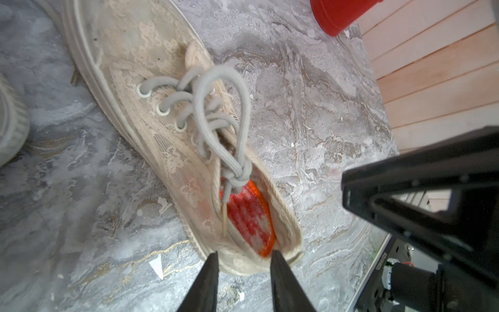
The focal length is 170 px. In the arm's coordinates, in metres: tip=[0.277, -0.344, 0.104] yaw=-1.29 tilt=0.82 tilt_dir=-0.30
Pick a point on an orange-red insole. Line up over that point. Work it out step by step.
Orange-red insole: pixel (250, 200)
Where the gripper would land: (230, 249)
Gap right in the image ~ 0.020 m
Gap up in the image ~ 0.027 m
Image right, in the arm's axes = (cos(yaw), sin(yaw)) = (cos(-1.29), sin(-1.29)) = (0.277, -0.961)
Image up, in the arm's axes = (-sin(yaw), cos(yaw)) = (0.961, 0.277)
Move = gap right * image right + gap up * image up = 0.020 * (0.277, -0.961) + 0.027 * (0.961, 0.277) = (0.031, -0.012) m
Target = tip + move = (0.277, -0.344) + (0.031, -0.012) = (0.308, -0.356) m
Distance to move = sqrt(0.031**2 + (-0.012)**2) = 0.033 m
Lined up to begin with (within 0.02 m)? 0.033 >= 0.02, so no
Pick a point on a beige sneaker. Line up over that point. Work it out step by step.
Beige sneaker: pixel (137, 49)
Where the gripper would land: (230, 249)
Gap right in the image ~ -0.063 m
Gap up in the image ~ 0.127 m
Image right, in the arm's axes = (cos(yaw), sin(yaw)) = (cos(-1.29), sin(-1.29)) = (0.277, -0.961)
Image up, in the arm's axes = (-sin(yaw), cos(yaw)) = (0.961, 0.277)
Move = gap right * image right + gap up * image up = -0.063 * (0.277, -0.961) + 0.127 * (0.961, 0.277) = (0.105, 0.096) m
Target = tip + move = (0.277, -0.344) + (0.105, 0.096) = (0.382, -0.248) m
Distance to move = sqrt(0.105**2 + 0.096**2) = 0.142 m
Lined up to begin with (within 0.02 m)? 0.142 >= 0.02, so no
